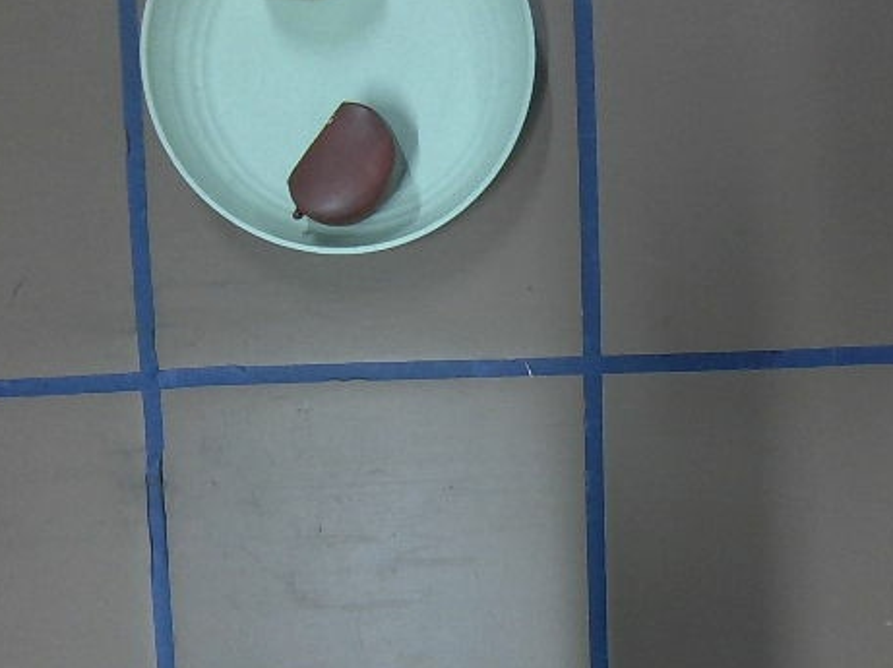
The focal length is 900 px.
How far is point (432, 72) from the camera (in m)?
0.472
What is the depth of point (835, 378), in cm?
48.3
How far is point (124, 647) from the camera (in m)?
0.499
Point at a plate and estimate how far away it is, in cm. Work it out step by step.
Position in the image: (475, 60)
Edges: (146, 99), (531, 99)
Apparent size = 531 − 146 = 385 px
True size ≈ 19.6 cm
Distance = focal length × true size / apparent size = 900 × 19.6 / 385 = 45.8 cm
